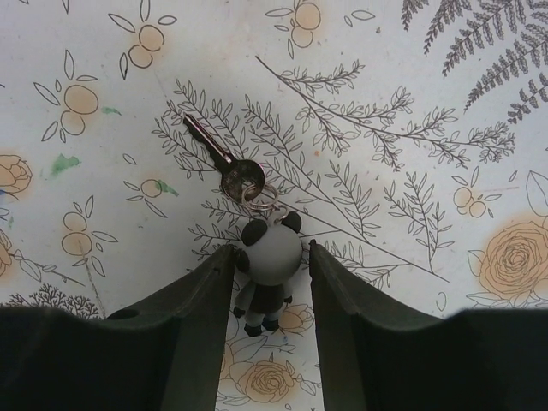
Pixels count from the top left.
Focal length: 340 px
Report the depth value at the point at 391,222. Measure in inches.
6
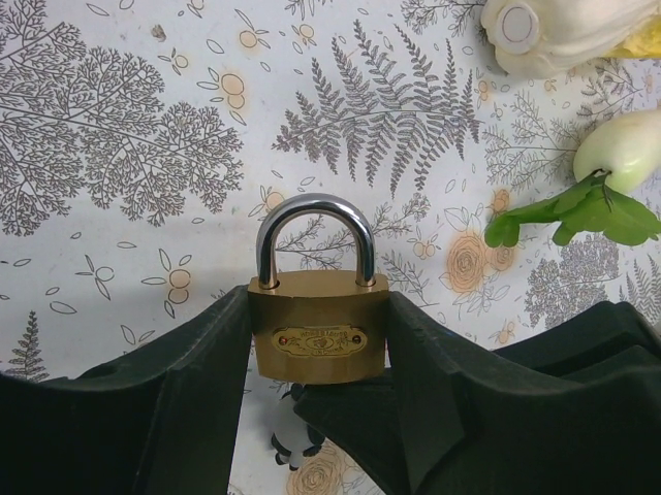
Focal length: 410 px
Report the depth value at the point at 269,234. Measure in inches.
5
